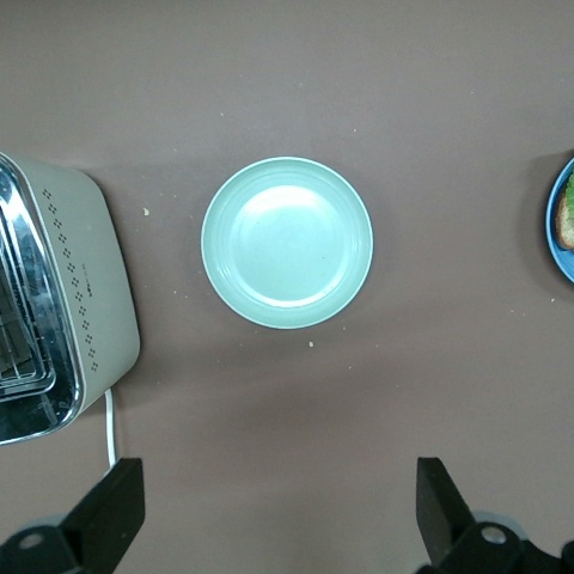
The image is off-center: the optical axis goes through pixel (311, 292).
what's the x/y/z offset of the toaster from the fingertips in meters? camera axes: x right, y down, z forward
(-0.222, -0.107, 0.205)

